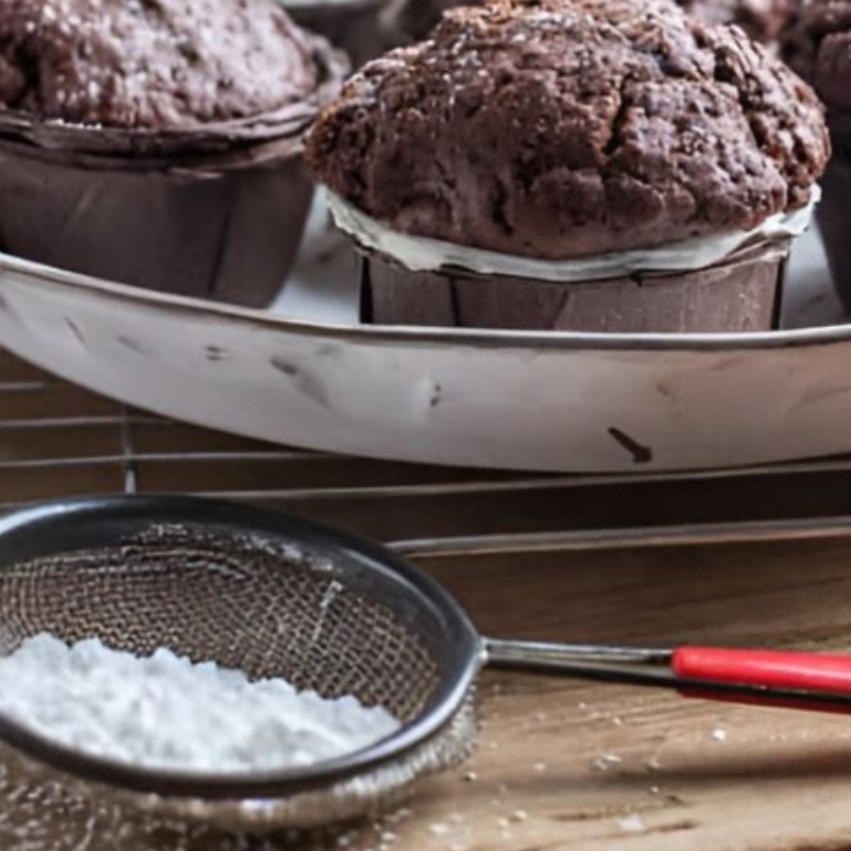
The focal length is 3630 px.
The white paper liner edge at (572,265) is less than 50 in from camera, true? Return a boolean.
True
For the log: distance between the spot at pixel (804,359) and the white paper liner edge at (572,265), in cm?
3.8 cm.
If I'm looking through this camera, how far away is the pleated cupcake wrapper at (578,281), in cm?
52.9 cm.
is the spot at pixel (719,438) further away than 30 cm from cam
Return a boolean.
True
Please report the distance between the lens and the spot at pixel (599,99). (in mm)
541 mm.
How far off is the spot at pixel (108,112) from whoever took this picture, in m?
0.576 m.
